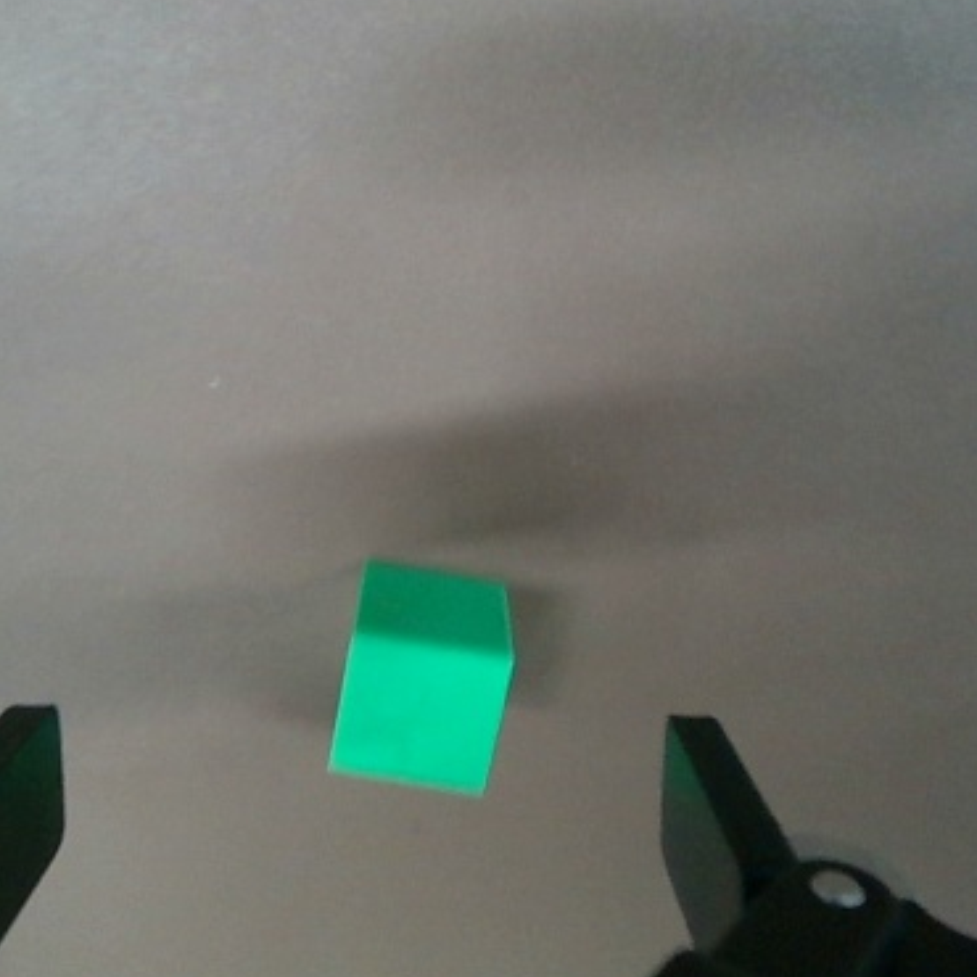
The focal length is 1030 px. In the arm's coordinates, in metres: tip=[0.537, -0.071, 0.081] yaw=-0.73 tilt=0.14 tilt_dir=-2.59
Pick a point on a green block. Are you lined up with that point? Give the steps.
Green block: pixel (429, 672)
Spot straight below the gripper: (394, 600)
Gap right in the image ≈ 0.008 m
Gap up in the image ≈ -0.012 m
Image right, in the arm's axes = (cos(yaw), sin(yaw)) = (cos(-0.73), sin(-0.73)) = (0.745, -0.667)
Image up, in the arm's axes = (-sin(yaw), cos(yaw)) = (0.667, 0.745)
Move = gap right × image right + gap up × image up = 0.008 × (0.745, -0.667) + (-0.012) × (0.667, 0.745) = (-0.002, -0.014) m
New position = tip + move = (0.537, -0.071) + (-0.002, -0.014) = (0.535, -0.085) m
Distance to move = √((-0.002)² + (-0.014)²) = 0.014 m
Lined up (within 0.02 m)? 0.014 < 0.02, so yes
